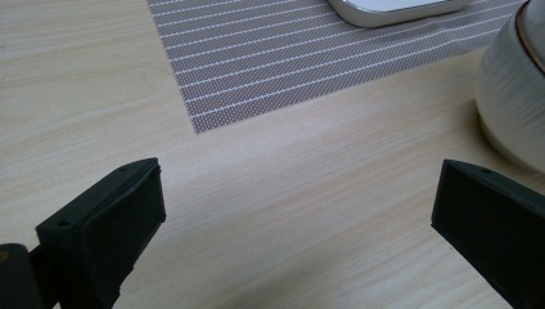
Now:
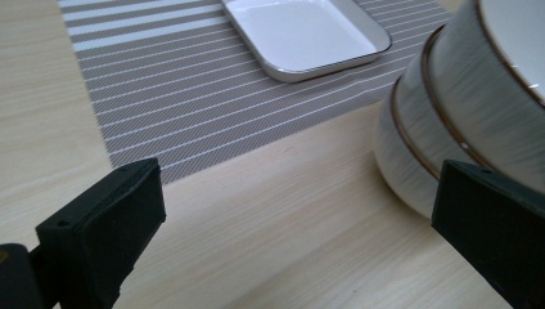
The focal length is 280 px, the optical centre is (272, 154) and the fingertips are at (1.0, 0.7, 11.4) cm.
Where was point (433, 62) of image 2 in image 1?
out of view
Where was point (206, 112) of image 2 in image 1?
[276, 53]
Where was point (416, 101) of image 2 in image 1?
out of view
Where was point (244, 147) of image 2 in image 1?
[320, 90]
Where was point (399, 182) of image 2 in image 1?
[509, 131]
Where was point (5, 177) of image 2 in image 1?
[81, 102]
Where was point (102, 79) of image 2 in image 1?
[170, 14]
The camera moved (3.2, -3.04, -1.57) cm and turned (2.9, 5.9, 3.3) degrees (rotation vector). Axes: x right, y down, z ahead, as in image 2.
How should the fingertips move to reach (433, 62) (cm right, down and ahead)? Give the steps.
Match in image 1: out of view, so can't triangulate
Depth by eye: about 13.8 cm
Right of the camera = (x - centre x) * depth / focal length = (433 - 272) * 13.8 / 280 = 7.9 cm
Down from the camera = (y - centre y) * depth / focal length = (62 - 154) * 13.8 / 280 = -4.5 cm
Offset = (right, down, depth) - fingertips = (7.9, -4.5, 13.8) - (1.0, 0.7, 11.4) = (6.9, -5.2, 2.4) cm
Between the fingers? no
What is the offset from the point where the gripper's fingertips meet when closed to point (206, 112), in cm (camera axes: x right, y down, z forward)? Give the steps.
Match in image 1: (276, 53)
Lens distortion: small
Without the rotation = (276, 53) rotated by (-2.9, -5.9, -3.3) degrees = (242, 69)
Parallax in y = 69 - 112 = -43 px
Pixels from centre = 69 - 154 = -85 px
Depth = (focal length * move down - pixels from centre * move ahead) / parallax = (280 * (-3.04) - (-85) * (-1.57)) / (-43) = (-851.2 - 133.45) / (-43) = -984.65 / (-43) = 22.9 cm
Right of the camera = (x - centre x) * depth / focal length = (206 - 272) * 22.9 / 280 = -5.4 cm
Down from the camera = (y - centre y) * depth / focal length = (112 - 154) * 22.9 / 280 = -3.4 cm
Offset = (right, down, depth) - fingertips = (-5.4, -3.4, 22.9) - (1.0, 0.7, 11.4) = (-6.4, -4.1, 11.5) cm
Between the fingers? no
